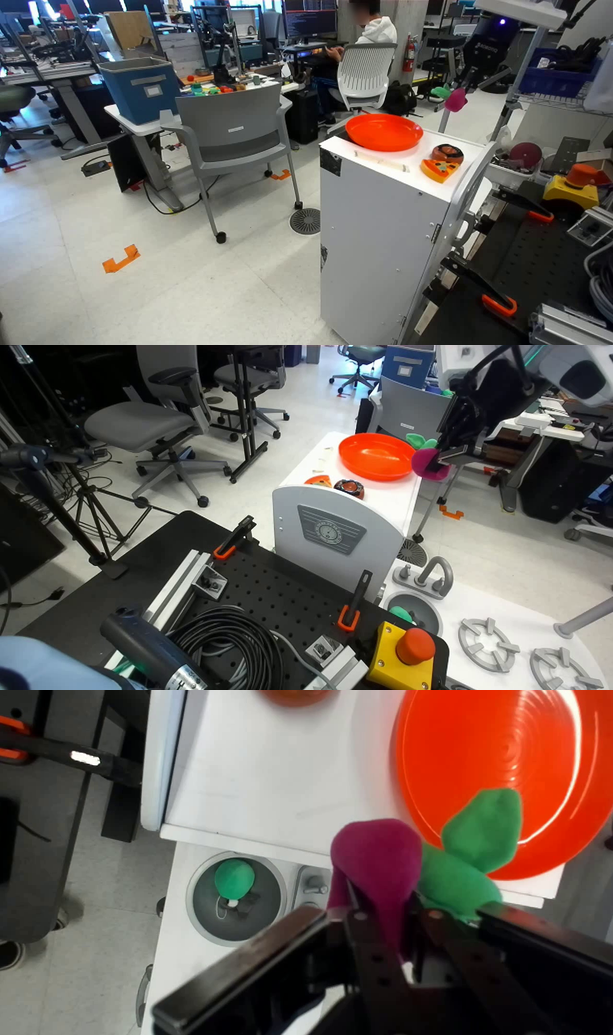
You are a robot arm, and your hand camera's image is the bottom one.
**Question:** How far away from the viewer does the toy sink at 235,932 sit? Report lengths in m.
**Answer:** It's about 0.660 m away.

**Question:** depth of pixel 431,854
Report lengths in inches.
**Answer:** Close to 6.1 in.

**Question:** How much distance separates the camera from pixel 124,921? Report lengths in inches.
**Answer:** 40.4 in.

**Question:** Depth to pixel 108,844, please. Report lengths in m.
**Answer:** I'd estimate 0.983 m.

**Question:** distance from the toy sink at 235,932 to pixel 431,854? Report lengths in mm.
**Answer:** Straight line: 550 mm.

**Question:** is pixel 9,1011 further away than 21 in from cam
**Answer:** yes

